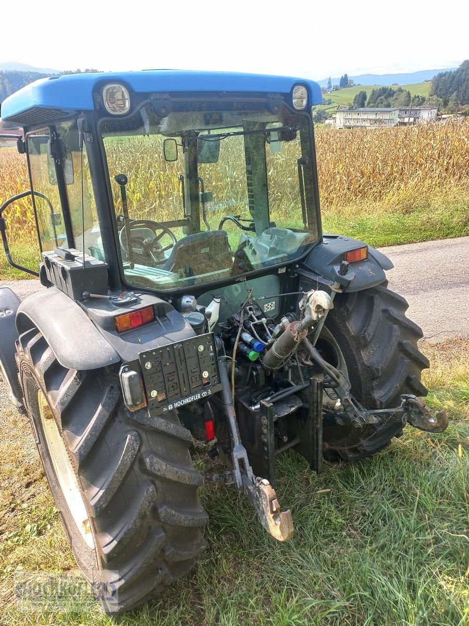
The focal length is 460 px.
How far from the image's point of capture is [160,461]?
1.74m

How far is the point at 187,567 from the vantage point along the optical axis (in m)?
1.99

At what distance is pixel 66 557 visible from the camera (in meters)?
2.39

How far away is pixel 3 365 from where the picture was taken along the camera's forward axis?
9.29ft

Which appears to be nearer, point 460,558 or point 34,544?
point 460,558

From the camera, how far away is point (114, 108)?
180 cm

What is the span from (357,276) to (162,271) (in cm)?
104

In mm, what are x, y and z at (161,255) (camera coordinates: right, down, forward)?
(-362, -287, 2285)

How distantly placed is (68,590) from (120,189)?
1.90 metres

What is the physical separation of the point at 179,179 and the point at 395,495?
2.05 meters

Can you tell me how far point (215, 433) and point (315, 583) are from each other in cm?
80

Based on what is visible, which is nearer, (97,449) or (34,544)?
(97,449)

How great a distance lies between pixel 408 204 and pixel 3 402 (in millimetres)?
8041

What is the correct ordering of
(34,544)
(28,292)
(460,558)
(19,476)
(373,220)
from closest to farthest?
1. (460,558)
2. (34,544)
3. (19,476)
4. (28,292)
5. (373,220)

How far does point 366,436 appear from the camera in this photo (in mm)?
2523

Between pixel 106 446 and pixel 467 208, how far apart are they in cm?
878

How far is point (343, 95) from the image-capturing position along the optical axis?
5616 centimetres

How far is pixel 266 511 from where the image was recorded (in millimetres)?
1815

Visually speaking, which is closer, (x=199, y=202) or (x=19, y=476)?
(x=199, y=202)

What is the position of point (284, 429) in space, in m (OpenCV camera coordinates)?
(0.27, 0.63, 2.49)

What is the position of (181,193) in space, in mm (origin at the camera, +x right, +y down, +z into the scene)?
(-273, -617, 2365)

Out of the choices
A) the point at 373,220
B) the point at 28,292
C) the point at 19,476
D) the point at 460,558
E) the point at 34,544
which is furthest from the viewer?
the point at 373,220

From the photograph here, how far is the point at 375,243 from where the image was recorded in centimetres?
762
